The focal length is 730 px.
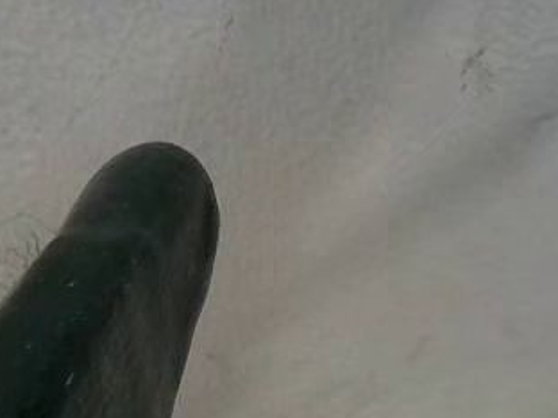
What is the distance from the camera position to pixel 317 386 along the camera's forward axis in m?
0.280

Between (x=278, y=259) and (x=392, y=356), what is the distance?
0.234 ft

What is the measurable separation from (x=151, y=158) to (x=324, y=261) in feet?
0.449

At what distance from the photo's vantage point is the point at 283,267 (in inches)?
9.12

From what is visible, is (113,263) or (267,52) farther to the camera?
(267,52)

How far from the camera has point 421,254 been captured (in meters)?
0.232

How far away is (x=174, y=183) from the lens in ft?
0.314

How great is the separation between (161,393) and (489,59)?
132mm

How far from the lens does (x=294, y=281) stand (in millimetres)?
237

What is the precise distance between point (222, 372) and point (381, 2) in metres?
0.152

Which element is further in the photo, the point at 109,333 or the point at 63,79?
the point at 63,79

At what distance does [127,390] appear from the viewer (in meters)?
0.074

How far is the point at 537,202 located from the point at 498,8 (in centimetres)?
7.4

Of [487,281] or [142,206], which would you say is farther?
[487,281]

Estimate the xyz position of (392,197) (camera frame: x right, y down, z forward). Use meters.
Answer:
(0.034, -0.003, 0.214)

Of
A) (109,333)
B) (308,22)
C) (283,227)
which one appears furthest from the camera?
(283,227)

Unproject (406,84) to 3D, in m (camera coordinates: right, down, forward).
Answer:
(0.033, -0.032, 0.186)

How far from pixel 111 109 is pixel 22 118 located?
0.068 feet

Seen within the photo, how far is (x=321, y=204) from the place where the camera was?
21.4 centimetres

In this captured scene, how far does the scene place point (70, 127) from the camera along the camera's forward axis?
0.616 feet

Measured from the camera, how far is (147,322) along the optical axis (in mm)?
78

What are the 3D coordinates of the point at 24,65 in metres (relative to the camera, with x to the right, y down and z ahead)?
(-0.057, -0.033, 0.174)

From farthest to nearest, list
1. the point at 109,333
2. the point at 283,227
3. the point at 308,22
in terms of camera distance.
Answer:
1. the point at 283,227
2. the point at 308,22
3. the point at 109,333
